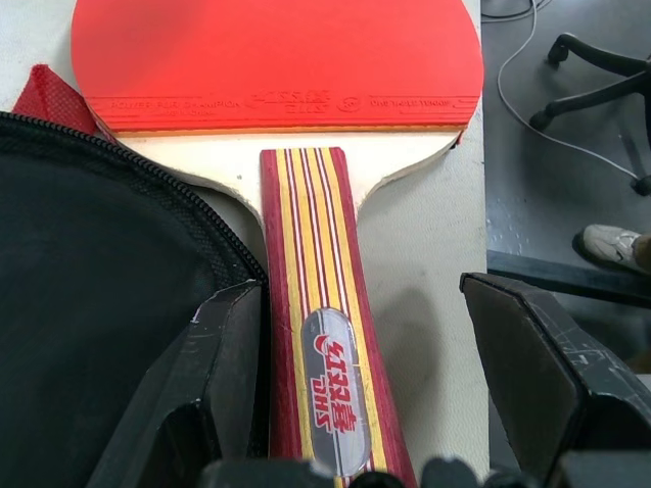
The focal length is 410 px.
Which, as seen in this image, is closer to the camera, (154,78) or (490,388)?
(490,388)

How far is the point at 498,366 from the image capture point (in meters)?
0.087

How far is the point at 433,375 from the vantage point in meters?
0.117

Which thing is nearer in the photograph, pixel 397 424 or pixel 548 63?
pixel 397 424

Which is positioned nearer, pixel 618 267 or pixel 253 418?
pixel 253 418

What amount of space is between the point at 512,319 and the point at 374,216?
0.068 meters

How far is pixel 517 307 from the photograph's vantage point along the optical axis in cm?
7.9

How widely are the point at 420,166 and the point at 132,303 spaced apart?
0.332 feet

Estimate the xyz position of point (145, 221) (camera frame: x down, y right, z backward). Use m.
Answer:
(-0.007, -0.054, -0.121)

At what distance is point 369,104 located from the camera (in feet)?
0.459

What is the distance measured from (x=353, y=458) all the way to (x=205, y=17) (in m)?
0.150

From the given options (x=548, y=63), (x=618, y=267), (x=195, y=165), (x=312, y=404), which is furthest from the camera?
(x=548, y=63)

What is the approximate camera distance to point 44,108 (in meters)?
0.130

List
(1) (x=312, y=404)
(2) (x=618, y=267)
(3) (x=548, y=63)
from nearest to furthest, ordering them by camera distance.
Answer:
(1) (x=312, y=404)
(2) (x=618, y=267)
(3) (x=548, y=63)

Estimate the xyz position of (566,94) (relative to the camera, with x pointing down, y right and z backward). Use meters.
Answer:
(-0.434, 0.697, -1.149)

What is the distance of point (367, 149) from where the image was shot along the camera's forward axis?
135mm

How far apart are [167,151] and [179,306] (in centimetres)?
4.9

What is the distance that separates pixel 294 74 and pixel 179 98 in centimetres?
4.0

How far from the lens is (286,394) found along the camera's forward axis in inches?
3.49

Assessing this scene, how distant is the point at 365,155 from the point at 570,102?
1.156 m

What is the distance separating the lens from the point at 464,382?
117 mm

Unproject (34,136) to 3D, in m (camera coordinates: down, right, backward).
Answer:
(-0.033, -0.088, -0.119)

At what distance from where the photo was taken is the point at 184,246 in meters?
0.119
